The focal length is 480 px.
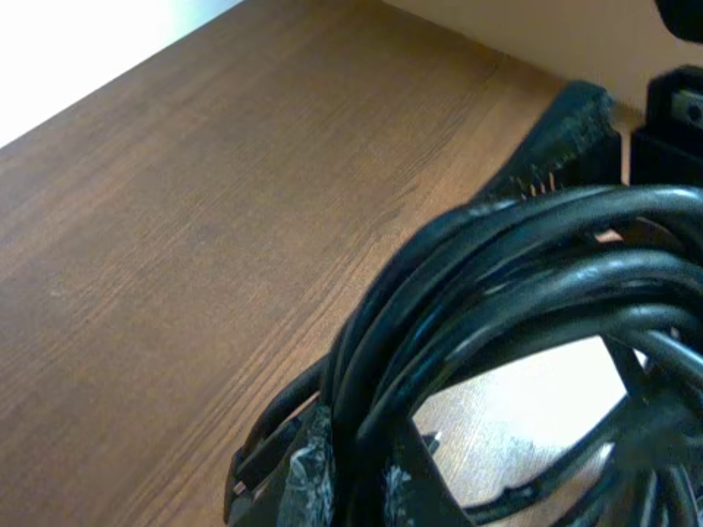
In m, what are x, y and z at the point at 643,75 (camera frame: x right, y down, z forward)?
(0.451, -0.290, 0.710)

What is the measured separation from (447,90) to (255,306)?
45.7cm

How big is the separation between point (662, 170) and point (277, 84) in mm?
592

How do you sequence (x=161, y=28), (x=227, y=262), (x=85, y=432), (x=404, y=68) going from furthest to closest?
(x=404, y=68) → (x=161, y=28) → (x=227, y=262) → (x=85, y=432)

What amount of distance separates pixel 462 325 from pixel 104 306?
1.488 ft

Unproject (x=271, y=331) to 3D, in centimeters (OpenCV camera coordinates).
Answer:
(-7.6, 6.5, 46.0)

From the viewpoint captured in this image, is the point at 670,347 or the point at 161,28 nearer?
the point at 670,347

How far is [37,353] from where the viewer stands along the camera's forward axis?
0.42m

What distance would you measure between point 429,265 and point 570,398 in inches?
17.31

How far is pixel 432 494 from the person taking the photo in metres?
0.06

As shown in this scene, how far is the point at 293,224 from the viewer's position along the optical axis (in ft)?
1.76

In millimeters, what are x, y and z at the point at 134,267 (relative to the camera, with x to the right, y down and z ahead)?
(-217, 4, 484)

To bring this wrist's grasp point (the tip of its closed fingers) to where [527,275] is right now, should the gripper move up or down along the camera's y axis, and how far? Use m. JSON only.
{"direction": "up", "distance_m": 0.032}

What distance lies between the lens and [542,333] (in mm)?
84

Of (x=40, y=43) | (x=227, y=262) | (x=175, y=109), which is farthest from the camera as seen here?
(x=175, y=109)

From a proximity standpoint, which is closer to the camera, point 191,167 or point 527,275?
point 527,275

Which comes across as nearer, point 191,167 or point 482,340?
point 482,340

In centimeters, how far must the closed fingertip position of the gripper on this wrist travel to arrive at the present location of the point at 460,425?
36.5

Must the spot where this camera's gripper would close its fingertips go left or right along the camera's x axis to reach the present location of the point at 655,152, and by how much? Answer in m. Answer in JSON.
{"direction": "right", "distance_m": 0.110}

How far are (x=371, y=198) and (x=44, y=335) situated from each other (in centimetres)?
35.8

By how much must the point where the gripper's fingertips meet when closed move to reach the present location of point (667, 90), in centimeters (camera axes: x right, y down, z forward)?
(11.1, -9.7, 7.1)

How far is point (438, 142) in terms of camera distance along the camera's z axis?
642 millimetres

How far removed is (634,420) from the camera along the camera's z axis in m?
0.10

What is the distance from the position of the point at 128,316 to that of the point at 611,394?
47.5 cm

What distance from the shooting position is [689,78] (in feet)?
0.52

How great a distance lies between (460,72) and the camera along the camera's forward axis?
0.74 meters

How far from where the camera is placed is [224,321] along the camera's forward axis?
46.1cm
